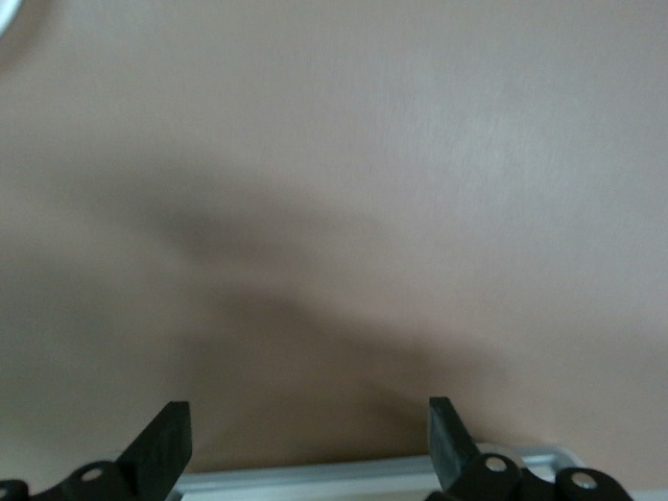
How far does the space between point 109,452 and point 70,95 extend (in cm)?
24.4

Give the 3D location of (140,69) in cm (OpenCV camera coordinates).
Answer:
(-11.4, -10.7, 23.2)

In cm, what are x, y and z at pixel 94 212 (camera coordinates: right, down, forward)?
(-15.2, -2.7, 25.2)

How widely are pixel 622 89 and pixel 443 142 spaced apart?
103 mm

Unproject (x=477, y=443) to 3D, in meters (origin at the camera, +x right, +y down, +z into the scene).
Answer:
(0.097, 0.130, 0.278)

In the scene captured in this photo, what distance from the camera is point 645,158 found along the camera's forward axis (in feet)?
0.767

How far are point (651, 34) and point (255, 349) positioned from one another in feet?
0.966

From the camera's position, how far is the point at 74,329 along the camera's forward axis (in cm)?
27.0

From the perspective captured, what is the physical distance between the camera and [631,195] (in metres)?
0.239

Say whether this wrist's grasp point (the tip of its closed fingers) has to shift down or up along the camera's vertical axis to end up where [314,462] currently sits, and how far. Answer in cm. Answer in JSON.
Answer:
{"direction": "down", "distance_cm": 8.5}

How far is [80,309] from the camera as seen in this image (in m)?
0.267

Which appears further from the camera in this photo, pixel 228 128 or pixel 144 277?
pixel 144 277

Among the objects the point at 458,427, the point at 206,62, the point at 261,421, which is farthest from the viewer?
the point at 261,421

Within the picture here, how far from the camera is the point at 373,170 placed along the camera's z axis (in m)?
0.240

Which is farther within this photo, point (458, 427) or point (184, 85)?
point (184, 85)

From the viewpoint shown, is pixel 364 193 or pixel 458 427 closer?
pixel 458 427

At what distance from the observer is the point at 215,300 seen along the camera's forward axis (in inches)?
10.33

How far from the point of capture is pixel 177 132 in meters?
0.239

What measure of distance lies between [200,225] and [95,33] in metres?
0.122

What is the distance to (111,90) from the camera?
23.5 cm

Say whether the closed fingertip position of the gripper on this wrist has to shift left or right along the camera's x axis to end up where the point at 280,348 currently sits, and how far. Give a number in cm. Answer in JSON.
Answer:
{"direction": "left", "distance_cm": 2.7}

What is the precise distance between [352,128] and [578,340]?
197 millimetres

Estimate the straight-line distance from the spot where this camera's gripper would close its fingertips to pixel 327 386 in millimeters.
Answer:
112

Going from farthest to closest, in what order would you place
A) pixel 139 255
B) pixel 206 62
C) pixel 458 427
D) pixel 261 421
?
pixel 261 421
pixel 139 255
pixel 206 62
pixel 458 427

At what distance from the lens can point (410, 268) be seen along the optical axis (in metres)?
0.253

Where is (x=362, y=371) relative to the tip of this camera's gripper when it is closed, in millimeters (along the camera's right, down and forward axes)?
(27, 15, 105)

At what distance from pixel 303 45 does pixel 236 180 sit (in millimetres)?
86
